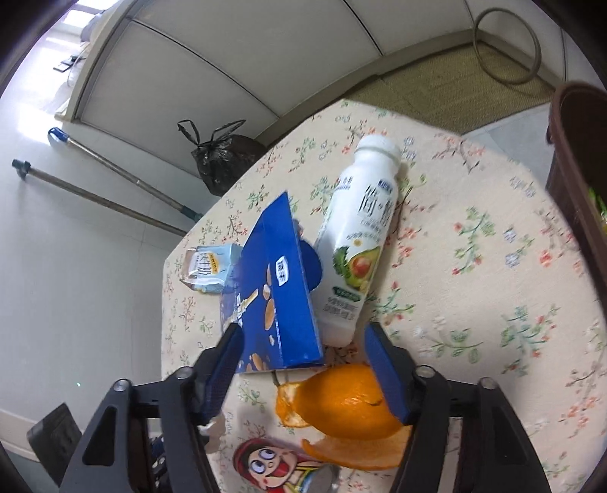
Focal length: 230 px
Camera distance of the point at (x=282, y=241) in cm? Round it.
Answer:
11 centimetres
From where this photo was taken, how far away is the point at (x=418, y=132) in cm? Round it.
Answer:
18 centimetres
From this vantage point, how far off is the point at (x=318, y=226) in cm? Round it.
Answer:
22 centimetres
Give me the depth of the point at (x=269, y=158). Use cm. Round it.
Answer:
31 centimetres
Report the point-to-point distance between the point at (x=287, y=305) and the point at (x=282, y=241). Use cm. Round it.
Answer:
3 centimetres
